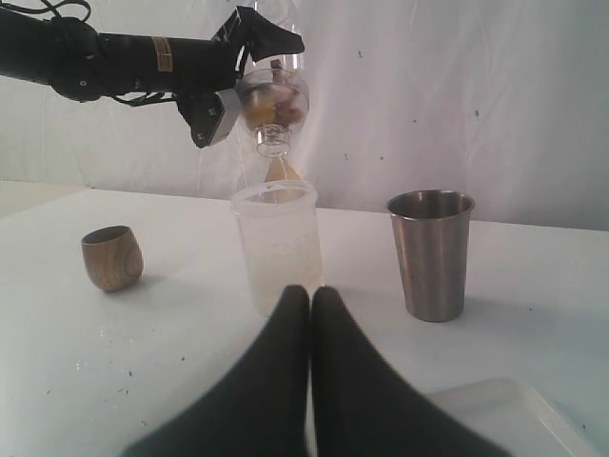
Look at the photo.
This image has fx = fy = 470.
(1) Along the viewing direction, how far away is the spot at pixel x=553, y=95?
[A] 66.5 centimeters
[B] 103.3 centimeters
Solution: A
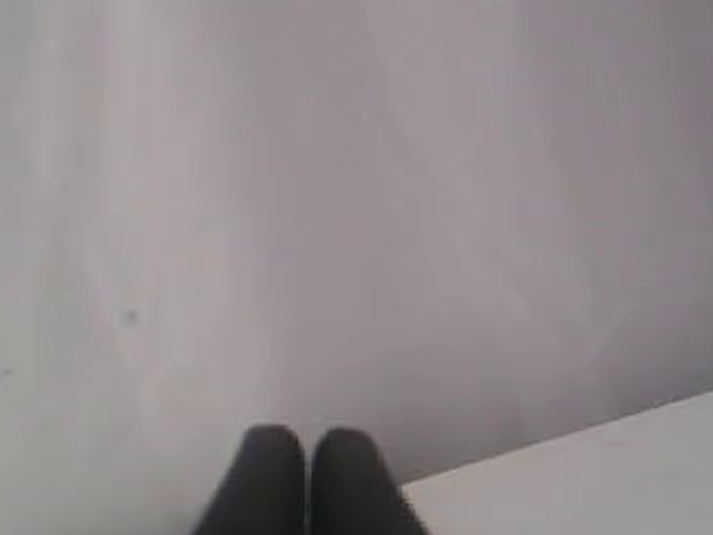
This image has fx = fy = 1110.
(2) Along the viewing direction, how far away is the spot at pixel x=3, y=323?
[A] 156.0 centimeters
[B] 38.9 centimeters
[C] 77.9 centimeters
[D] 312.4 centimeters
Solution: C
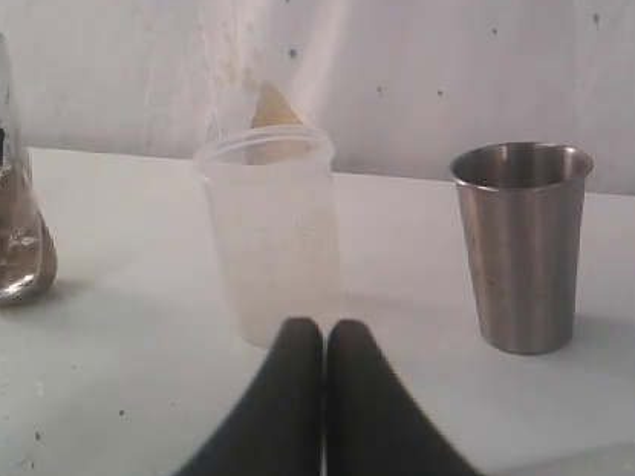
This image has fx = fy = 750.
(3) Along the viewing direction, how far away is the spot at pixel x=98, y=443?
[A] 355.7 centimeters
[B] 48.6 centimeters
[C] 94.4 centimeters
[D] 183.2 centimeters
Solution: B
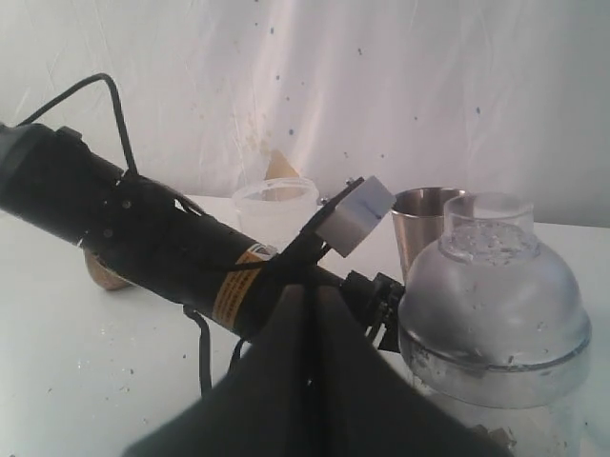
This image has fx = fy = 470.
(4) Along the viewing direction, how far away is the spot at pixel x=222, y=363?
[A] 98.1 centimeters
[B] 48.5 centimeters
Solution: B
